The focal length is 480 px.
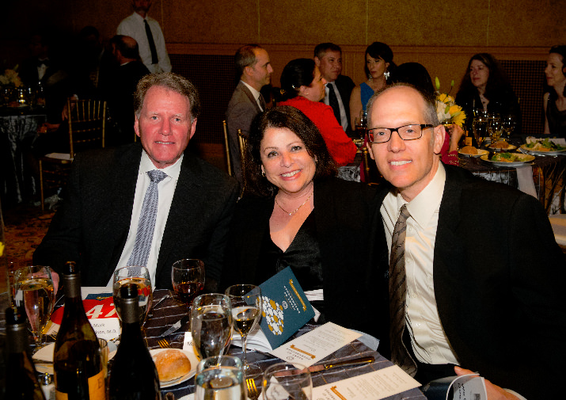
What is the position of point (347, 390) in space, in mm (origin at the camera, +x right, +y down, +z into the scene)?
(154, 451, 1150)

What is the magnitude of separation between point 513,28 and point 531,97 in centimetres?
113

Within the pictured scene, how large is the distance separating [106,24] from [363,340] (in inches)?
346

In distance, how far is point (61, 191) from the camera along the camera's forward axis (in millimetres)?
6090

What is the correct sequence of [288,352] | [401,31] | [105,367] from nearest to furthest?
[105,367] → [288,352] → [401,31]

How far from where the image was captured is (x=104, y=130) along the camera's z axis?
5582 millimetres

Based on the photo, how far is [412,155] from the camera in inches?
69.1

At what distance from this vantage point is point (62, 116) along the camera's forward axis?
6129mm

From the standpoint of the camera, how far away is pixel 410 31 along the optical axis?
24.8ft

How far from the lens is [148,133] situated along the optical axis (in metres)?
2.31

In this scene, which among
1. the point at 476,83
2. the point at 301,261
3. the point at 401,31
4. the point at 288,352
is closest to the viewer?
the point at 288,352

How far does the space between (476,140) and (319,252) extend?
114 inches

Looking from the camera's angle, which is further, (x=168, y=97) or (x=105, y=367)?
(x=168, y=97)

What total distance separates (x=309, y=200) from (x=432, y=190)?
664mm

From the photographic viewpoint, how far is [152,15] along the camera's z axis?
327 inches

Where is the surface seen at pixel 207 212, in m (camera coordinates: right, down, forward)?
(-0.35, 0.06, 2.27)

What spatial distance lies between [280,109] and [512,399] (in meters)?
1.45

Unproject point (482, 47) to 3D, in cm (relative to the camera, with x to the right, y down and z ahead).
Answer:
(311, -238, 755)

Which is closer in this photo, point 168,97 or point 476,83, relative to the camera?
point 168,97

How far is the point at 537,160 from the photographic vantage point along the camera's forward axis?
3.74m

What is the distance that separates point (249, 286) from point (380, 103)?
865 mm

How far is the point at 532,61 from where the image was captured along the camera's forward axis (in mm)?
7508

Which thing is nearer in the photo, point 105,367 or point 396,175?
point 105,367
